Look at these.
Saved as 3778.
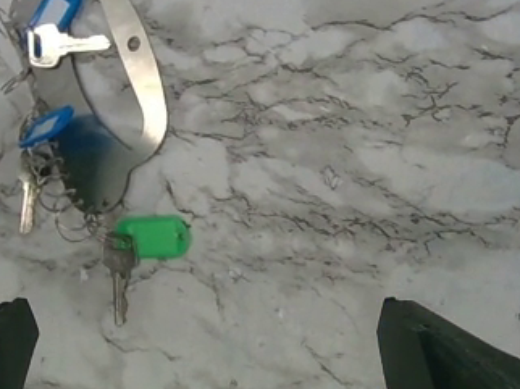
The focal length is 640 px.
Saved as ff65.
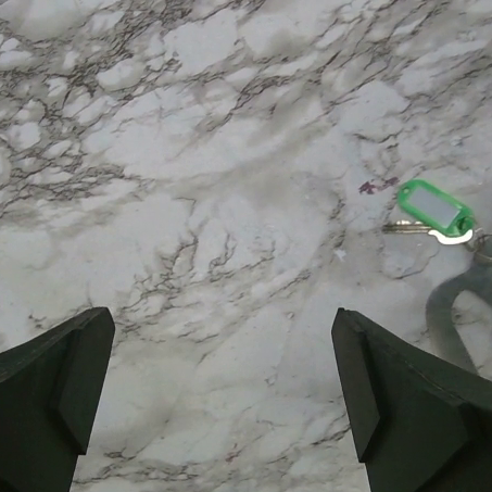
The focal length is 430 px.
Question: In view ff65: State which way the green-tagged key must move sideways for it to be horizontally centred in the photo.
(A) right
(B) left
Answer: B

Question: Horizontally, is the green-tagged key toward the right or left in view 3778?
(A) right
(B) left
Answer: B

